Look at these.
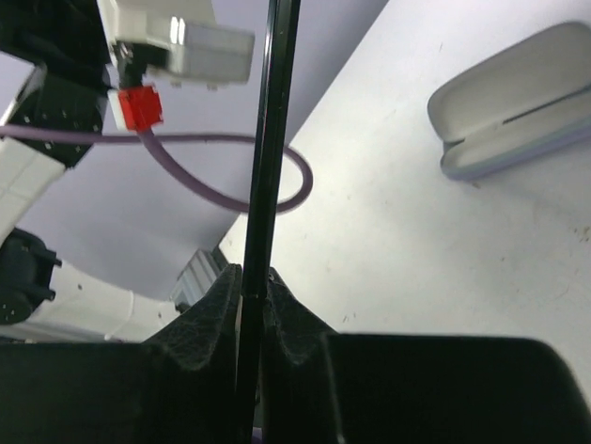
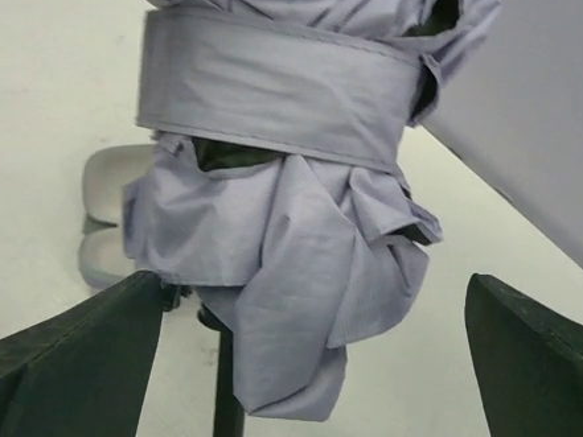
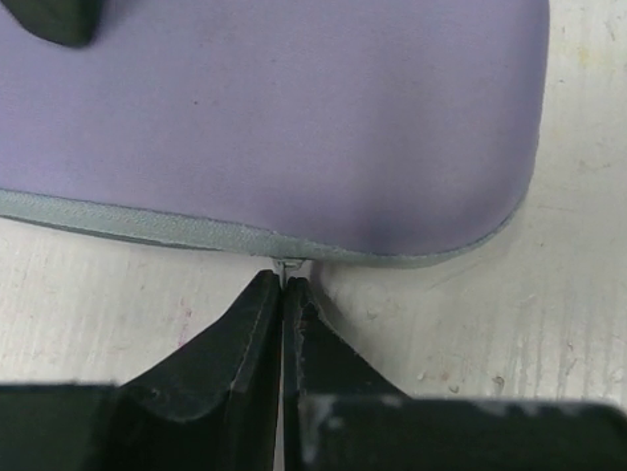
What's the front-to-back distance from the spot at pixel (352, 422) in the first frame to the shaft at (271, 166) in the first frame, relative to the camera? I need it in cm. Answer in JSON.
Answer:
{"answer_cm": 8.1}
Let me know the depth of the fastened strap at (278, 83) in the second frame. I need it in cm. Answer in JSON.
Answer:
{"answer_cm": 13.3}
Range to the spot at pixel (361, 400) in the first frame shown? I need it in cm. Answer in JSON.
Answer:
{"answer_cm": 3.2}
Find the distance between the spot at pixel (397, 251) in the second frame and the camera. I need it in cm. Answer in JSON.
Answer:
{"answer_cm": 14.6}
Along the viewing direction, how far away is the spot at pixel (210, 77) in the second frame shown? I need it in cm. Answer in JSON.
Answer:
{"answer_cm": 13.4}
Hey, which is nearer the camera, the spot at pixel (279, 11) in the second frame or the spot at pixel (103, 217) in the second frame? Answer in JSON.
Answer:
{"answer": "spot at pixel (279, 11) in the second frame"}
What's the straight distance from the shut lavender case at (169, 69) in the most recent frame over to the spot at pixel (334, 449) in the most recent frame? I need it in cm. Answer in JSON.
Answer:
{"answer_cm": 9.6}
